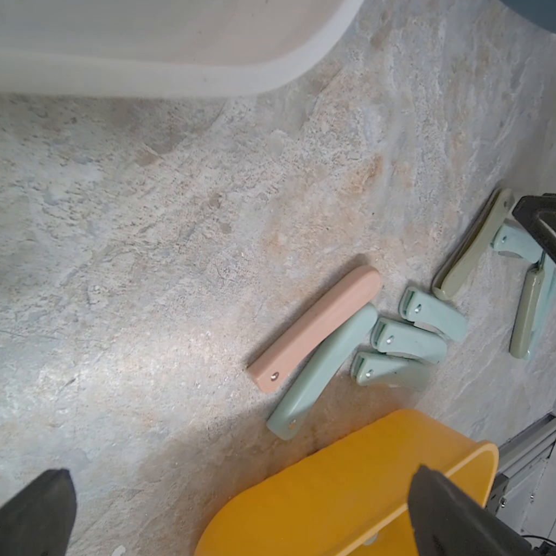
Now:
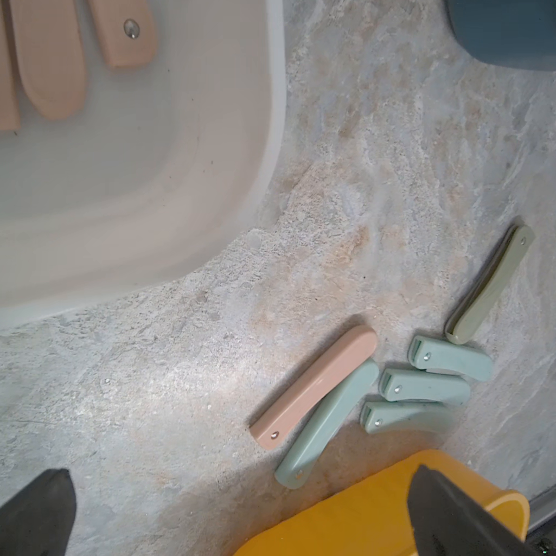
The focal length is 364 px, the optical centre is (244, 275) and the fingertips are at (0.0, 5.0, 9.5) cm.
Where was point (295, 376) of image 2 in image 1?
[298, 313]
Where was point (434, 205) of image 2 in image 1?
[440, 149]
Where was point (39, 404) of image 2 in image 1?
[7, 307]
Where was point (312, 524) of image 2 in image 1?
[296, 484]
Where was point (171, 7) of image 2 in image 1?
out of view
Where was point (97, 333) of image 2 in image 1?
[90, 223]
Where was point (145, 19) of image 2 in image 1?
out of view
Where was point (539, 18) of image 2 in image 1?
out of view
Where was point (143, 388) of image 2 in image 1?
[138, 304]
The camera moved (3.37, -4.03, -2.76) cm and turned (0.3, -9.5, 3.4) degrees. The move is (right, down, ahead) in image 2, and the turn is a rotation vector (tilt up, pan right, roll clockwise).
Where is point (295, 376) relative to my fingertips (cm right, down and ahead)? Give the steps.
In image 1: (298, 313)
Lens distortion: small
Without the rotation = (298, 313) rotated by (-0.3, 9.5, -3.4) degrees = (364, 311)
Disparity in x = 364 - 295 = 69 px
Pixels from centre = 364 - 244 = 120 px
Depth = (focal length * move right - pixels from centre * move ahead) / disparity = (364 * 3.37 - 120 * (-2.76)) / 69 = (1226.68 - (-331.2)) / 69 = 1557.88 / 69 = 22.6 cm
Right of the camera ~ 3.2 cm
Down from the camera ~ 5.8 cm
Offset = (right, down, depth) - fingertips = (3.2, 5.8, 22.6) - (0.0, 5.0, 9.5) = (3.2, 0.8, 13.1) cm
Between the fingers? no
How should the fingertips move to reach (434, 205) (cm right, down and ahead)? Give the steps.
In image 1: (440, 149)
Lens distortion: small
Without the rotation = (440, 149) rotated by (-0.3, 9.5, -3.4) degrees = (517, 123)
Disparity in x = 517 - 434 = 83 px
Pixels from centre = 517 - 244 = 273 px
Depth = (focal length * move right - pixels from centre * move ahead) / disparity = (364 * 3.37 - 273 * (-2.76)) / 83 = (1226.68 - (-753.48)) / 83 = 1980.16 / 83 = 23.9 cm
Right of the camera ~ 12.6 cm
Down from the camera ~ -4.3 cm
Offset = (right, down, depth) - fingertips = (12.6, -4.3, 23.9) - (0.0, 5.0, 9.5) = (12.6, -9.3, 14.4) cm
Between the fingers? no
